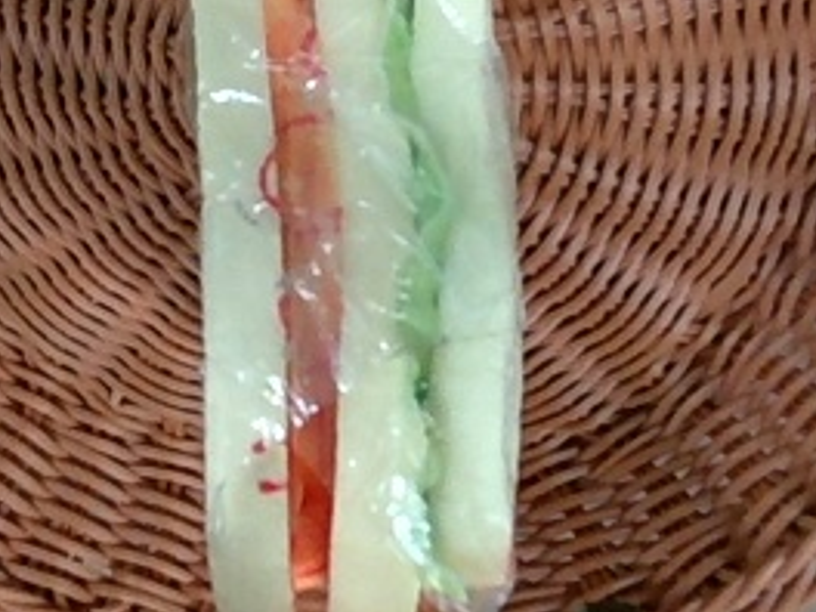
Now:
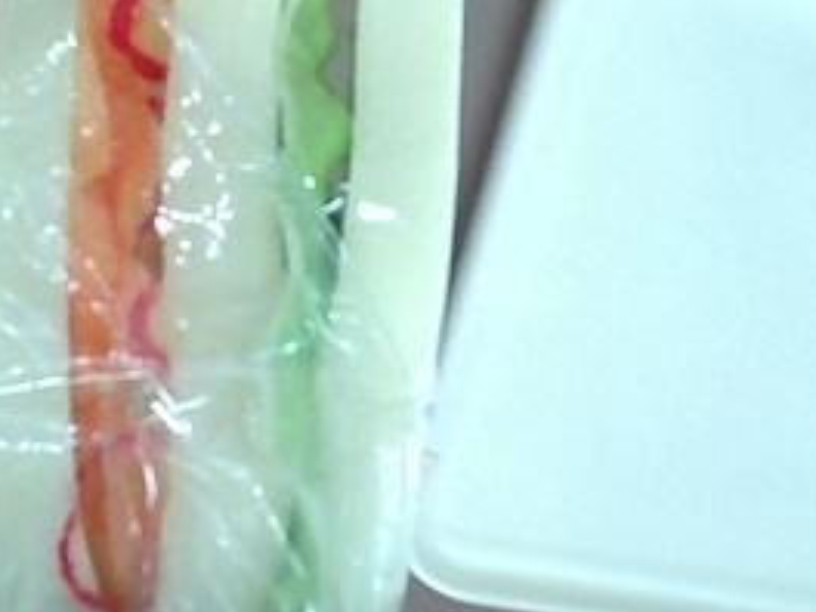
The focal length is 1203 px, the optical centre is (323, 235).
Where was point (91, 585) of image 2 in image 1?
moved
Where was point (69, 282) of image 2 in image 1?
moved
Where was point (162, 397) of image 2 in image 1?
moved
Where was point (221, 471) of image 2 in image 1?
moved
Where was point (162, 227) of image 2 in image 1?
moved
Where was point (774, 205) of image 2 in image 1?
out of view
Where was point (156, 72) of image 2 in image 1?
moved
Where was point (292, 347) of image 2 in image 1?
moved
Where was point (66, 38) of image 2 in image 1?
moved
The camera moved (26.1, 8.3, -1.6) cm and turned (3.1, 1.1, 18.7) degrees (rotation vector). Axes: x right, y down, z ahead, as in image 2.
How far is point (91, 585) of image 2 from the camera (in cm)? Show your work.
Same point in image 1: it moved, so can't triangulate
Estimated depth ≈ 9.9 cm
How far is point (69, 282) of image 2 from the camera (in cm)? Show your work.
Same point in image 1: it moved, so can't triangulate
Estimated depth ≈ 10.6 cm
